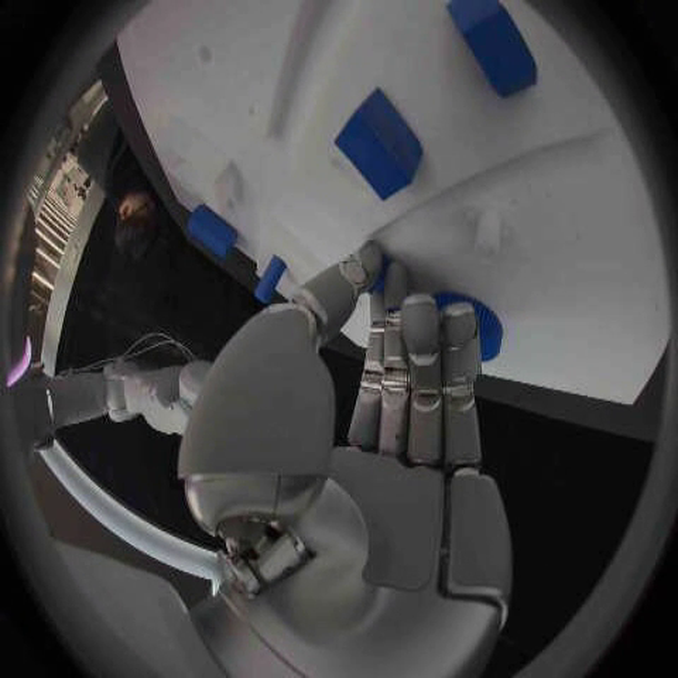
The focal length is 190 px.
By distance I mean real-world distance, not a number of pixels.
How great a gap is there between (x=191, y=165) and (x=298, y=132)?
138 millimetres

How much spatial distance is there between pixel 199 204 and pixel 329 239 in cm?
18.8

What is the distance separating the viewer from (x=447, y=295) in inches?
4.41

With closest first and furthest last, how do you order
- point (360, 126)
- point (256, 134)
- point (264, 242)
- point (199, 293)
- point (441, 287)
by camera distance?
point (360, 126)
point (256, 134)
point (441, 287)
point (264, 242)
point (199, 293)

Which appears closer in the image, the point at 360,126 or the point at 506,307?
the point at 360,126

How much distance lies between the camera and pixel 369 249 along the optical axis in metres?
0.104

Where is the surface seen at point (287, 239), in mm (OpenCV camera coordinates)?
(-48, -70, 156)

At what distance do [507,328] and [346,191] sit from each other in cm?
11.8

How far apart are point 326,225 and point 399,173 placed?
0.081m

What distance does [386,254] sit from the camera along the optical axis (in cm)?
11.6

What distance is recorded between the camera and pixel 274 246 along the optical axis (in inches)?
7.02

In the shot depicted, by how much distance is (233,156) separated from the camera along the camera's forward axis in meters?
0.095

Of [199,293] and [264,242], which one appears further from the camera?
[199,293]

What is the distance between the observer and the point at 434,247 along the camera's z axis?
9.0 centimetres

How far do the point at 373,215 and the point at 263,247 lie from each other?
0.150 meters

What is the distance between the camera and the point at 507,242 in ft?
0.201

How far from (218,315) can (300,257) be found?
64.0 cm

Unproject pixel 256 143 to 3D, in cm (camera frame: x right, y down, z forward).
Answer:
(-4.8, -8.8, 8.1)

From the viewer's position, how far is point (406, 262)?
11.2 centimetres

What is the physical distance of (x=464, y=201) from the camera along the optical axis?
0.061 meters

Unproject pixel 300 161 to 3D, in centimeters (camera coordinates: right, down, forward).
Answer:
(-2.2, -7.3, 8.2)

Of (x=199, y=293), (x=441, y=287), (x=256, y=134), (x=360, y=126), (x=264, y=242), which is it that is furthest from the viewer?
(x=199, y=293)

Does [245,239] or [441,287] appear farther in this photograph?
[245,239]
